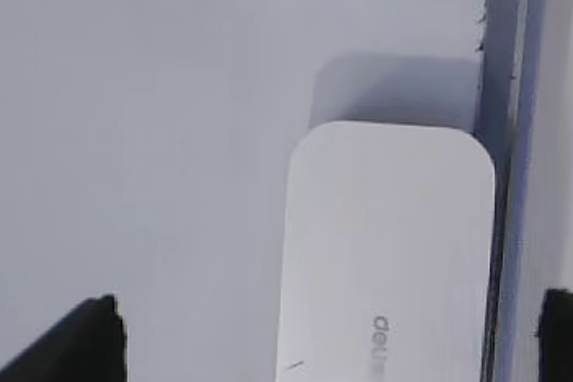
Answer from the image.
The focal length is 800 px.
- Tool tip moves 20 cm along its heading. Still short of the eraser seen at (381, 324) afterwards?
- No.
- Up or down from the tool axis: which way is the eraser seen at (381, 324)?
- Down.
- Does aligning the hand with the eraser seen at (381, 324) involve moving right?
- Yes.
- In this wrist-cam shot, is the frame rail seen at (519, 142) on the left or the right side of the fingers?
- Right.
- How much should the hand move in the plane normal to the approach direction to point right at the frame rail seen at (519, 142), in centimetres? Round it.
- 6 cm right, 2 cm down.
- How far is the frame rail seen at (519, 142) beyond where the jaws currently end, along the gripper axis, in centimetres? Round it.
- About 13 cm.
